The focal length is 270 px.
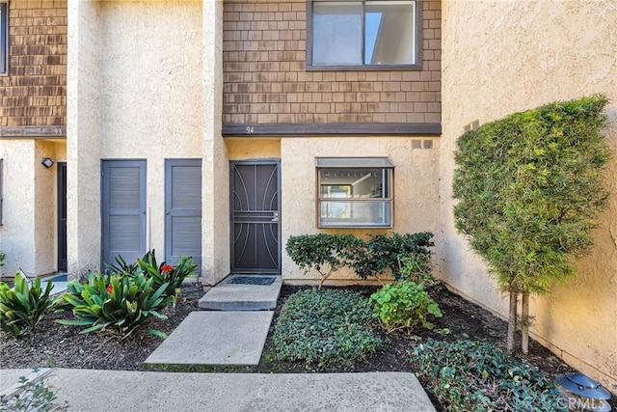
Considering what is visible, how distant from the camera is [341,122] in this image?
15.8ft

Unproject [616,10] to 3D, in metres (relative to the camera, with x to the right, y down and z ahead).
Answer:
(2.45, -1.56, 2.15)

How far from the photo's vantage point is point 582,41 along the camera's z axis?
2.41 metres

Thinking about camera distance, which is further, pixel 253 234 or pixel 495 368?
pixel 253 234

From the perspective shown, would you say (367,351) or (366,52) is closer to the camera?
(367,351)

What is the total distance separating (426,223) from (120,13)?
22.4 ft

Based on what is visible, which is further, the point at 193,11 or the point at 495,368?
the point at 193,11

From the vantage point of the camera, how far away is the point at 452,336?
3012 millimetres

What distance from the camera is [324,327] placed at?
3.01 m

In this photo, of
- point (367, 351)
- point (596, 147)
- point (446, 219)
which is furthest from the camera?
point (446, 219)

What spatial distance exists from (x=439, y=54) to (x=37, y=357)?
687cm

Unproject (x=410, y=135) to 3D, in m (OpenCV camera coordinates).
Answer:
(1.82, -1.26, 4.83)

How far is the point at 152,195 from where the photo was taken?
5051 mm

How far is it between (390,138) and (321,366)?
12.6 feet

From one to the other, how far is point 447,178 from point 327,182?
2031mm

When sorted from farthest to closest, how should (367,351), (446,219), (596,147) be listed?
(446,219)
(367,351)
(596,147)

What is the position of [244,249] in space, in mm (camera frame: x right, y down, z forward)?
(-1243, 841, 5230)

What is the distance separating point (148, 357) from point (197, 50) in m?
4.99

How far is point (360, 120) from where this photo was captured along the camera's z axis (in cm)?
484

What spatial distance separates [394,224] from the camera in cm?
476

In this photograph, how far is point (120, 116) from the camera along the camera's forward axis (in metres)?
5.04

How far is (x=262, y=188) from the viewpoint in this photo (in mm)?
5207

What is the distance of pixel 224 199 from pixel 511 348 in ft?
14.6
